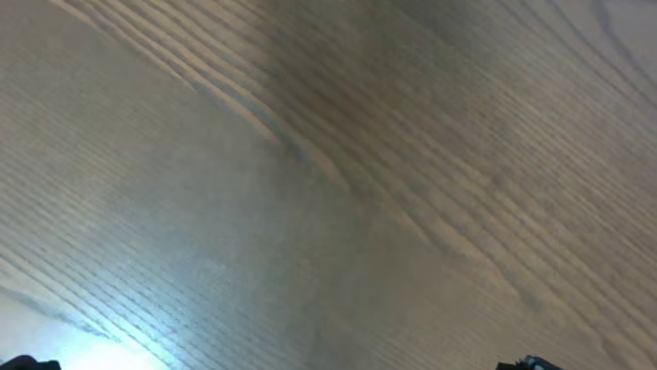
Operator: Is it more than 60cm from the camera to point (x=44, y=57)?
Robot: No.
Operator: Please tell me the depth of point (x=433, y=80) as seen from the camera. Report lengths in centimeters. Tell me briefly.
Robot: Along the camera's viewing axis, point (x=433, y=80) is 39.0cm out.
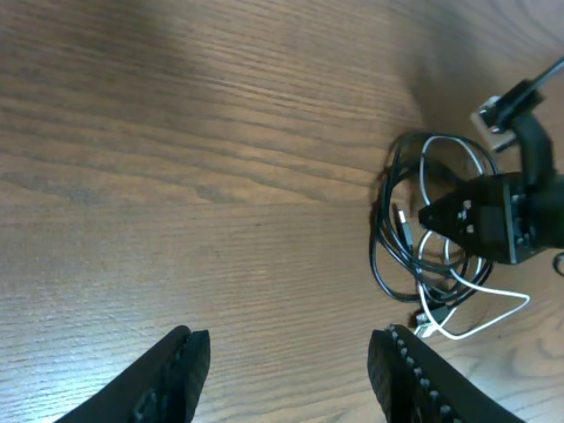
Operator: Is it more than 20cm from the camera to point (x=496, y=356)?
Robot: Yes.
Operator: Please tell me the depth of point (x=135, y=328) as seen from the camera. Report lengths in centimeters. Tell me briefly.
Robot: Along the camera's viewing axis, point (x=135, y=328) is 24.9cm out.
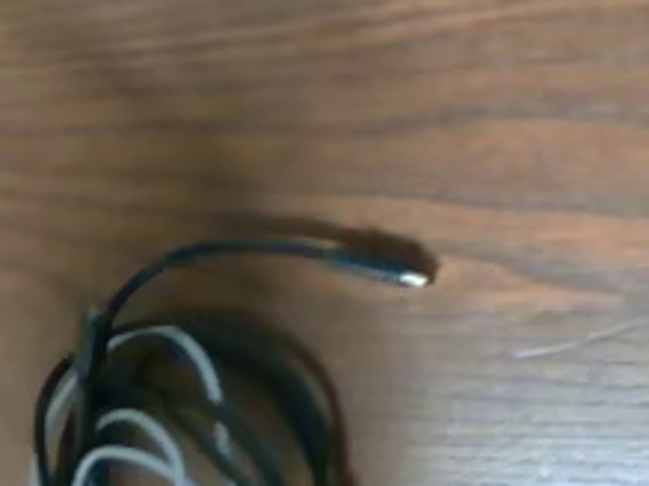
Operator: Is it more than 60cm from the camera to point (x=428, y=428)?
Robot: No.
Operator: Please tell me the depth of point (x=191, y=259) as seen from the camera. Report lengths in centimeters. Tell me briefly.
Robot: Along the camera's viewing axis, point (x=191, y=259) is 32.3cm out.
